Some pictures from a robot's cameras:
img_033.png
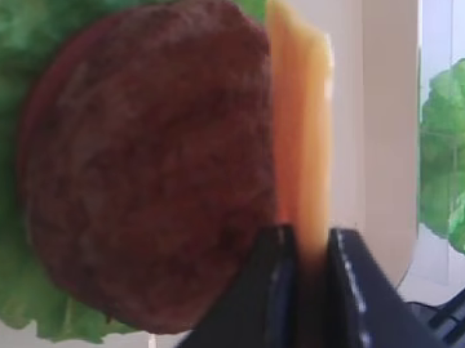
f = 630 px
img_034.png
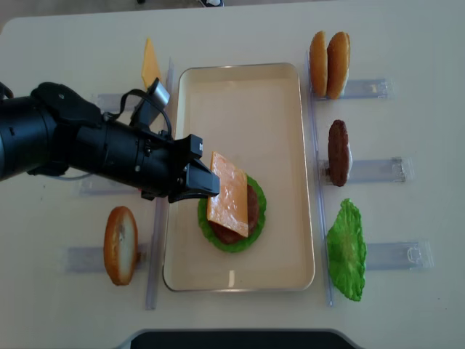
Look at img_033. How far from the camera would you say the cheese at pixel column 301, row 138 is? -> 10.2 cm
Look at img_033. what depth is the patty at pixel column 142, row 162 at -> 16.0 cm
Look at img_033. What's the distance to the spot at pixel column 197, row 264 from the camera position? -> 18.1 cm
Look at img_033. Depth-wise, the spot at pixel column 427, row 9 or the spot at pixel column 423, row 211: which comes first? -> the spot at pixel column 427, row 9
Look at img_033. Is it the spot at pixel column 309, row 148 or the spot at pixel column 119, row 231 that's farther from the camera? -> the spot at pixel column 119, row 231
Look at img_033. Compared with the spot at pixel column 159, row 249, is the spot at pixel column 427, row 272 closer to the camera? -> no
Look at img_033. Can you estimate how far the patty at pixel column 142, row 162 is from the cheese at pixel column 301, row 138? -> 6.7 cm
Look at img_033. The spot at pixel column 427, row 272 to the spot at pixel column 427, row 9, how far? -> 13.6 cm
